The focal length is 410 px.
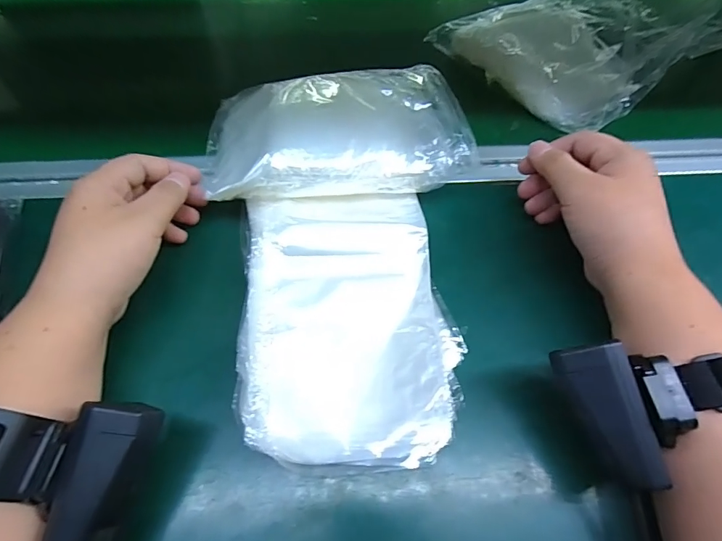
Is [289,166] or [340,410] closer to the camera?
[340,410]

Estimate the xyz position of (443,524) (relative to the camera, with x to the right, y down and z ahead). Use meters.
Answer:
(0.044, 0.135, 0.218)

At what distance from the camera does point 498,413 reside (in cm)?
24.8

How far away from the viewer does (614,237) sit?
241 millimetres

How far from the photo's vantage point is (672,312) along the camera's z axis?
219mm

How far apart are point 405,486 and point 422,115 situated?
25.6 centimetres

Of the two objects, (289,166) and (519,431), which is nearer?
(519,431)

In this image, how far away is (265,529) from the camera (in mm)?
215

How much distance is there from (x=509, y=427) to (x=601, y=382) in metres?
0.064

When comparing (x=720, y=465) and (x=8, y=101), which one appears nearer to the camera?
(x=720, y=465)

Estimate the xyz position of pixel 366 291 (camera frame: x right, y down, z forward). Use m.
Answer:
(0.003, 0.014, 0.273)

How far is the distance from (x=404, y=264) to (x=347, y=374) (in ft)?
0.279

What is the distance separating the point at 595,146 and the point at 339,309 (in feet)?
0.657

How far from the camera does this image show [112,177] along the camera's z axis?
25.5 centimetres

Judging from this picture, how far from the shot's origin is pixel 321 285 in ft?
0.892

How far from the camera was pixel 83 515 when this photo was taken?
0.179m

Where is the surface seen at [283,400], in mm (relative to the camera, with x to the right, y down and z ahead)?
(-42, 71, 223)

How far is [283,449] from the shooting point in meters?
0.207

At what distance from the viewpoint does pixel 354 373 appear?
24.4 cm

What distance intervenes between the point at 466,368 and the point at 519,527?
3.43 inches

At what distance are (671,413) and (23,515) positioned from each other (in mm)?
298

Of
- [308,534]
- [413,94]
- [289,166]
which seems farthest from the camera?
[413,94]

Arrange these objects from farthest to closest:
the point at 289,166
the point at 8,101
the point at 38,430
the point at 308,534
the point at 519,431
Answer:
the point at 8,101 → the point at 289,166 → the point at 519,431 → the point at 308,534 → the point at 38,430
